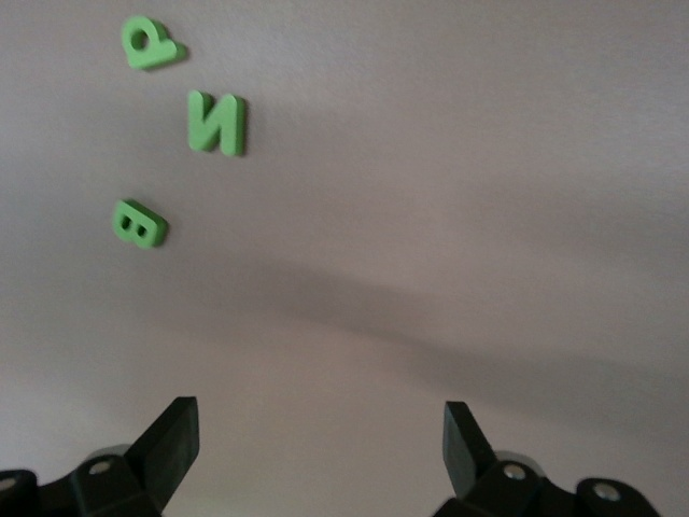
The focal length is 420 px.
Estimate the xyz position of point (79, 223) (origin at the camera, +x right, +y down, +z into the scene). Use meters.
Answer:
(-0.180, -0.026, 0.277)

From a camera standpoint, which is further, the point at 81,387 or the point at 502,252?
the point at 81,387

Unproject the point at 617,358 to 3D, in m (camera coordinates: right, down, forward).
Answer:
(0.140, 0.049, 0.214)

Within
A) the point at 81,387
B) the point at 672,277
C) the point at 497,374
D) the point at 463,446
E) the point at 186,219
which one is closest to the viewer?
the point at 463,446

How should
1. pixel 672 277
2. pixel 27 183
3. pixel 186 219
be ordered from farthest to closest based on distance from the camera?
pixel 27 183, pixel 186 219, pixel 672 277

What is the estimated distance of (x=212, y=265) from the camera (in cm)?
26.0

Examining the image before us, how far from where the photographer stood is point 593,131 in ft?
0.614

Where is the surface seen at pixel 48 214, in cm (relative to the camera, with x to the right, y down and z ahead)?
(-20.3, -3.3, 28.1)

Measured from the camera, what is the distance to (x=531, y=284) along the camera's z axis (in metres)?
0.215

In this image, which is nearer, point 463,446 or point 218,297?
point 463,446

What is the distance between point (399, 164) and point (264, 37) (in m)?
0.095

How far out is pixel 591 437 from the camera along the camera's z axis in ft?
0.758

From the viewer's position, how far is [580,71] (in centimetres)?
18.2

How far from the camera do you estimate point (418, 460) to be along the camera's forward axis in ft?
0.868

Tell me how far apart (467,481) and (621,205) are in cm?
15.0

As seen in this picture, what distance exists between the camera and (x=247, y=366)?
27.6 cm

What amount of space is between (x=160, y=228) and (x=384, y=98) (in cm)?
15.6

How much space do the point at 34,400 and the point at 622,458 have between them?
16.82 inches

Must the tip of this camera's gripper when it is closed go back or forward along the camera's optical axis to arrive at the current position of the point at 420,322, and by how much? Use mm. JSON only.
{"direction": "forward", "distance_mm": 72}

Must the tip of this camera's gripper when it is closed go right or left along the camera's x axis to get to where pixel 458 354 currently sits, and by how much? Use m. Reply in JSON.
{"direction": "right", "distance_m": 0.073}

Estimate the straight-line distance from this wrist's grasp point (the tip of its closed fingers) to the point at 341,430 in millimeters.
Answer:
118

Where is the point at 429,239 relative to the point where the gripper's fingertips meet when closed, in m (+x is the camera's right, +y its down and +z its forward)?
(0.053, -0.075, 0.057)

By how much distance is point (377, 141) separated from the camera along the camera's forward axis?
0.213 m

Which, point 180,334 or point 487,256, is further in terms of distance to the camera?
point 180,334

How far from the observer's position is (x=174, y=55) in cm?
22.2

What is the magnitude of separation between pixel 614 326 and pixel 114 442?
1.194ft

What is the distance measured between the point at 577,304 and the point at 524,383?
0.054 metres
